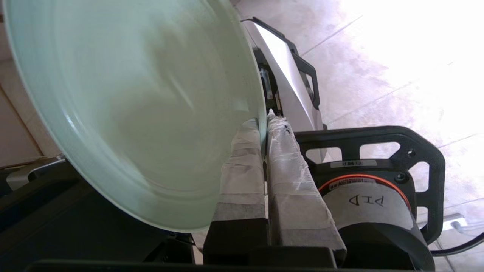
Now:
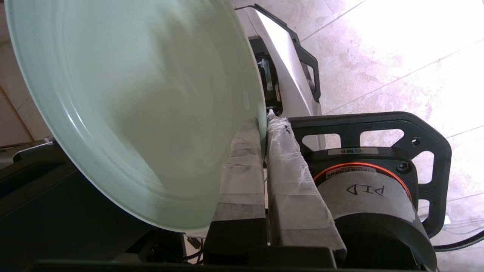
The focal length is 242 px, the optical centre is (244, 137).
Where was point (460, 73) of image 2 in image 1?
[472, 75]
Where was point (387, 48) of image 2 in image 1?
[397, 53]
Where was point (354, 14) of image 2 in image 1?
[364, 21]
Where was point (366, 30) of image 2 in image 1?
[376, 36]
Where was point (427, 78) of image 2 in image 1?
[438, 81]
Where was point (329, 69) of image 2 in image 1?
[340, 75]
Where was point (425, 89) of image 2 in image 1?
[437, 92]
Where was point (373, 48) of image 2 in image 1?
[384, 54]
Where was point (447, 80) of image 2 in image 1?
[459, 83]
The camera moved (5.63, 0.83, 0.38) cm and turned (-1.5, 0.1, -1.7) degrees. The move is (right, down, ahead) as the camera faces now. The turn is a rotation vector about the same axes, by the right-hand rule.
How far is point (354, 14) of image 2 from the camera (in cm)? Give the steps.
Match in image 1: (364, 21)
Lens distortion: small
With the camera's turn undone = (364, 21) rotated by (1.5, -0.1, 1.7) degrees = (369, 17)
Disparity in x = 369 - 354 = 15 px
Pixels from centre = 369 - 244 = 125 px
Depth = (focal length · move right - pixels from centre · move ahead) / disparity = (242 · 5.63 - 125 · 0.38) / 15 = (1362.46 - 47.5) / 15 = 1314.96 / 15 = 87.7 cm
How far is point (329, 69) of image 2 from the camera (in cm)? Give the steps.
Match in image 1: (340, 75)
Lens distortion: small
With the camera's turn undone = (340, 75) rotated by (1.5, -0.1, 1.7) degrees = (342, 71)
Disparity in x = 342 - 329 = 13 px
Pixels from centre = 342 - 244 = 98 px
Depth = (focal length · move right - pixels from centre · move ahead) / disparity = (242 · 5.63 - 98 · 0.38) / 13 = (1362.46 - 37.24) / 13 = 1325.22 / 13 = 101.9 cm
